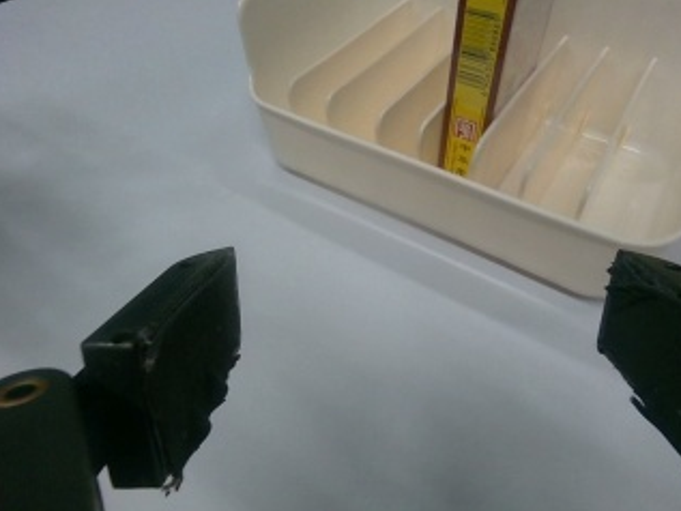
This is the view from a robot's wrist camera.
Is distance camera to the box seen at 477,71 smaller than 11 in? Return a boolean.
true
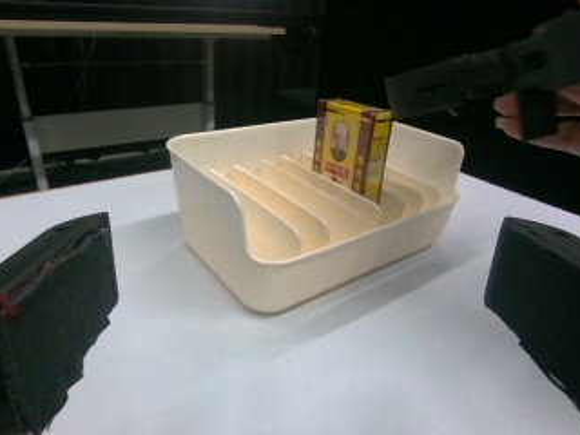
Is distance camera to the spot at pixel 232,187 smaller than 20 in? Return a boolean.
true
